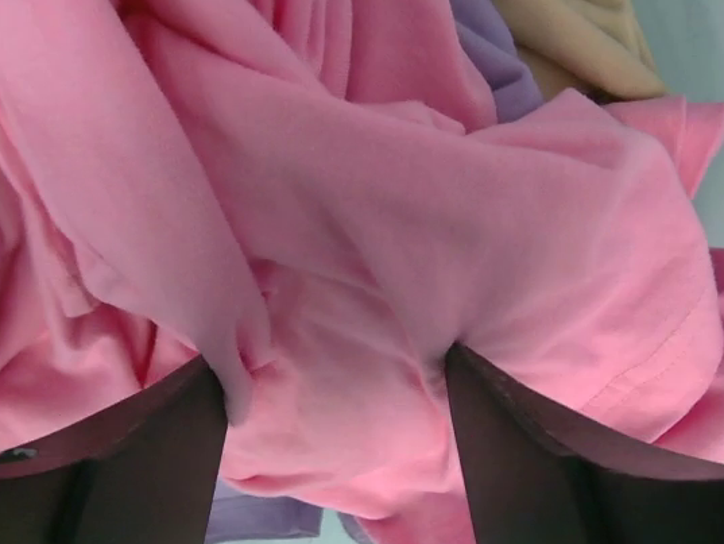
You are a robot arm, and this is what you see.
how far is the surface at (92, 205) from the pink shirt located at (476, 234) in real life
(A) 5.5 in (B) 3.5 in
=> B
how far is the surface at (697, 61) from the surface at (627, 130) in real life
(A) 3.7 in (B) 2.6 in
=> A
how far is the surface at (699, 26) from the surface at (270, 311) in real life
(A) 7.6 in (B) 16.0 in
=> A
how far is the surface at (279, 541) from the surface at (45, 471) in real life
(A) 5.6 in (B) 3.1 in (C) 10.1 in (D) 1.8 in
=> C
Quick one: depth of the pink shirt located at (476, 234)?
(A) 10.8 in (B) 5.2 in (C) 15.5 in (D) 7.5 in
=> B
